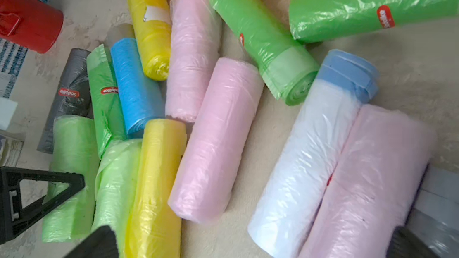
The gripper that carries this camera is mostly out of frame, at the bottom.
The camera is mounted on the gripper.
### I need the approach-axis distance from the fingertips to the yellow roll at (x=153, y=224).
11 centimeters

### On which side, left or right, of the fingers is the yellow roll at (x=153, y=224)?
left

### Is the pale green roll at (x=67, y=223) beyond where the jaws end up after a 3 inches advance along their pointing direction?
yes

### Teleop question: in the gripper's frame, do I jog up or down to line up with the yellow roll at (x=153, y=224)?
down

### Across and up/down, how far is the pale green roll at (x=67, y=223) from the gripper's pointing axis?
21 centimeters left, 18 centimeters down

